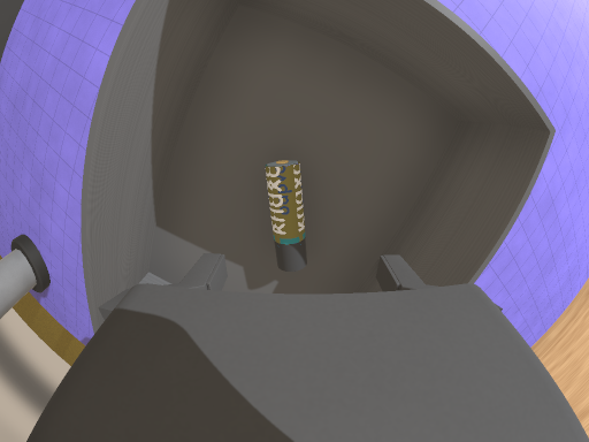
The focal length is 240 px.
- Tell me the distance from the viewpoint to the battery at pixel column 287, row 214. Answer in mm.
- About 143 mm.
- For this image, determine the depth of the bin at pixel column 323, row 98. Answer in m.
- Roughly 0.136 m from the viewpoint.
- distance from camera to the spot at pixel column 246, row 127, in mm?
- That's 144 mm.
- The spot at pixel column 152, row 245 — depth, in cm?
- It's roughly 17.9 cm from the lens.
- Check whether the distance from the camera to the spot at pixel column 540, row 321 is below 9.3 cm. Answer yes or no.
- No
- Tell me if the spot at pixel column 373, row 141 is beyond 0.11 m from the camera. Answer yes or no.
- Yes
